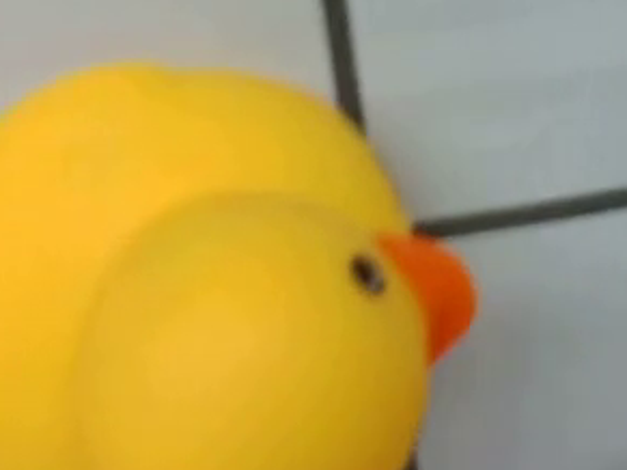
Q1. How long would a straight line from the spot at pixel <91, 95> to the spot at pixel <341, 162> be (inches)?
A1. 1.0 inches

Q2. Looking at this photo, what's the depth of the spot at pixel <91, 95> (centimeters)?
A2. 13.3 centimeters

